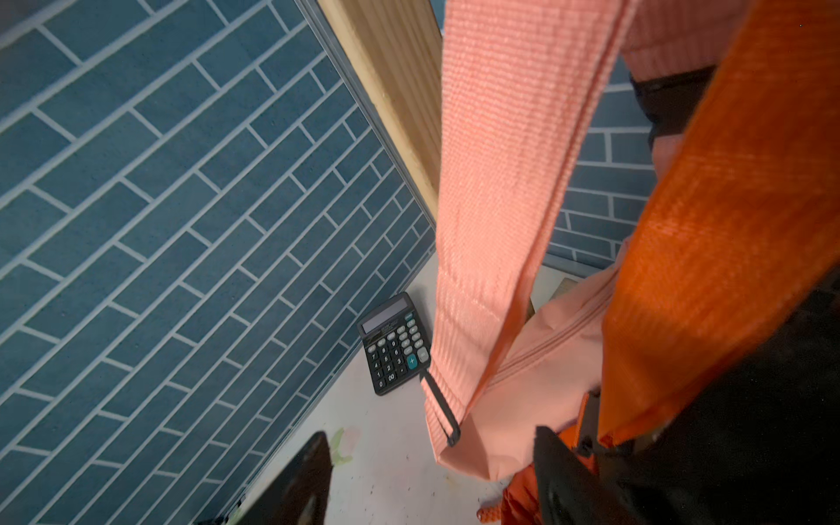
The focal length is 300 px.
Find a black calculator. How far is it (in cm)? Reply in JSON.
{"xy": [395, 336], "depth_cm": 52.7}
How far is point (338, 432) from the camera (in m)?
0.499
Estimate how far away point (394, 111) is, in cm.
14.4
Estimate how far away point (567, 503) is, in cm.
7.1
